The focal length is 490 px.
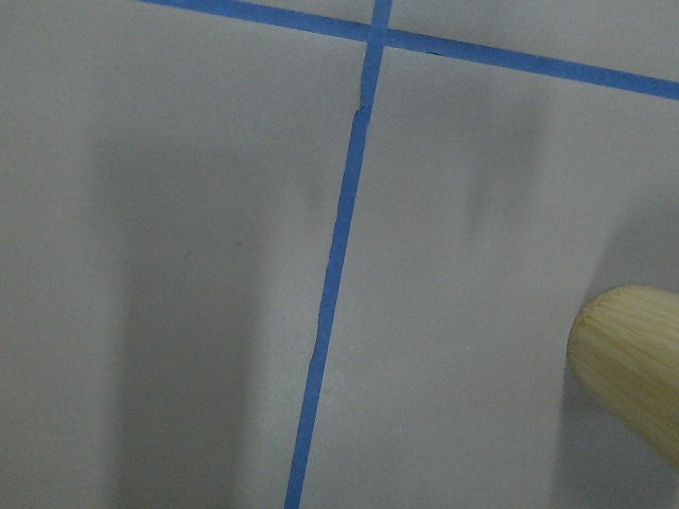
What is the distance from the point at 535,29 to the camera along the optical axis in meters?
0.292

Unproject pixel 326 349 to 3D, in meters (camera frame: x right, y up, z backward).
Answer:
(-0.009, -0.063, -0.318)

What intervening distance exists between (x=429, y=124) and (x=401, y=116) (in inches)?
0.69

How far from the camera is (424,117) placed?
29.9cm

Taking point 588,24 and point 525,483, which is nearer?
point 588,24

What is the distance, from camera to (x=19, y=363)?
0.318 m

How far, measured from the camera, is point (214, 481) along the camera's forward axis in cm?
32.9

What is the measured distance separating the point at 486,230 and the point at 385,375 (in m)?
0.114

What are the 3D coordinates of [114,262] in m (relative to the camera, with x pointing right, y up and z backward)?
(-0.143, -0.006, -0.310)

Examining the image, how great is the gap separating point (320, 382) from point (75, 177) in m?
0.201

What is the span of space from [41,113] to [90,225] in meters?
0.073

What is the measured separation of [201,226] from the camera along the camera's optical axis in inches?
12.09

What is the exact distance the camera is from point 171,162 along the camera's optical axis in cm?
30.2

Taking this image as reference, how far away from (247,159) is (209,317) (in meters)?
0.103

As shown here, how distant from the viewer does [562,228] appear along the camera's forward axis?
307 millimetres

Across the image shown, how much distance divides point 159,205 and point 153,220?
0.034 feet

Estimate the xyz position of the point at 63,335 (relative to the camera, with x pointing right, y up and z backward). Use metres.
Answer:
(-0.179, -0.053, -0.316)

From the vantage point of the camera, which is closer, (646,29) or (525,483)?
(646,29)

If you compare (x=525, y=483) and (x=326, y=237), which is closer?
(x=326, y=237)

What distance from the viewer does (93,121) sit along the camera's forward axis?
0.979ft

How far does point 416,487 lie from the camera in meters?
0.331
